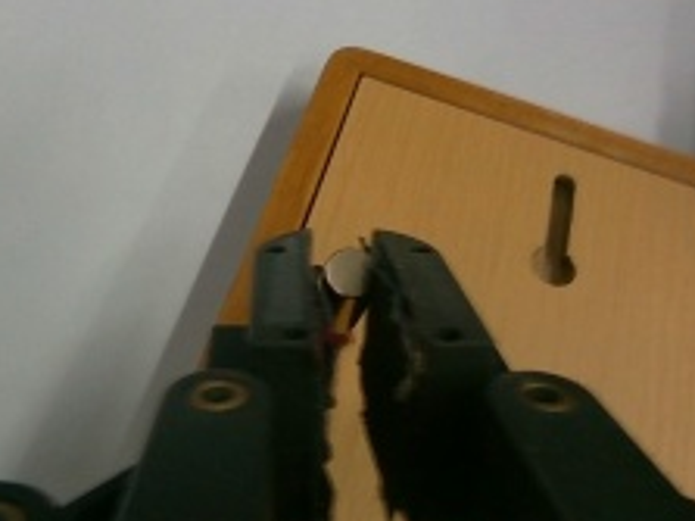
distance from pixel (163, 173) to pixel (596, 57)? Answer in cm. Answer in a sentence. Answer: Pixel (163, 173) and pixel (596, 57) are 15.3 centimetres apart.
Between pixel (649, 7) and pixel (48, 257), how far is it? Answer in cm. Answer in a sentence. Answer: Pixel (649, 7) lies at a distance from pixel (48, 257) of about 22.5 centimetres.
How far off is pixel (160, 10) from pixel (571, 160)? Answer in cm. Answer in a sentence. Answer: Pixel (160, 10) lies at a distance from pixel (571, 160) of about 11.2 centimetres.
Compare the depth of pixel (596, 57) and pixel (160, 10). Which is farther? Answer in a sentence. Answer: Of pixel (596, 57) and pixel (160, 10), the one sitting further away is pixel (596, 57).
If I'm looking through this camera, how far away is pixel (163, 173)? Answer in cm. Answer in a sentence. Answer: Pixel (163, 173) lies at roughly 15.9 centimetres from the camera.
